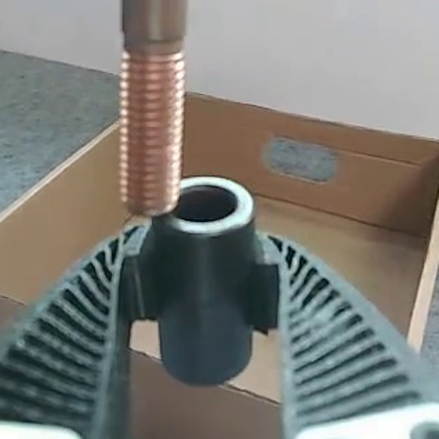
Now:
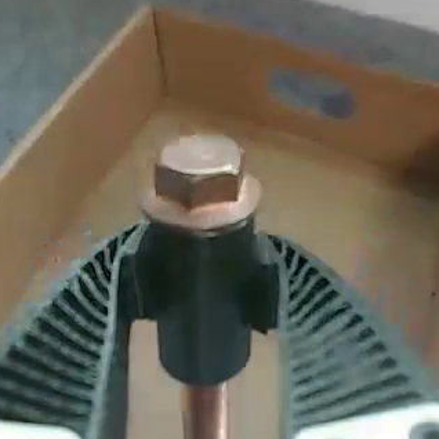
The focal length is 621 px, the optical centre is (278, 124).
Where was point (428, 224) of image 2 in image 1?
[407, 265]
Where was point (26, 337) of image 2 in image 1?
on the gripper
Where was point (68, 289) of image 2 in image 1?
on the gripper
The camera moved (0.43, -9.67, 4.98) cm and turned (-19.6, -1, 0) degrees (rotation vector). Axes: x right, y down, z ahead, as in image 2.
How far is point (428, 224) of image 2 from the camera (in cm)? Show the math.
In image 1: (407, 265)
Lens distortion: small
With the camera's turn undone = (407, 265) rotated by (19.6, 1, 0) degrees = (416, 50)
Disparity in y = 50 − 224 = -174 px
Pixels from centre = 50 − 124 = -74 px
Depth = (focal length × move down − pixels from centre × move ahead) / disparity = (621 × (-9.67) − (-74) × 4.98) / (-174) = (-6005.07 − (-368.52)) / (-174) = -5636.55 / (-174) = 32.4 cm
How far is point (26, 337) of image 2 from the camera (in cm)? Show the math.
In image 1: it moves with the camera, so can't triangulate
Depth ≈ 9.0 cm
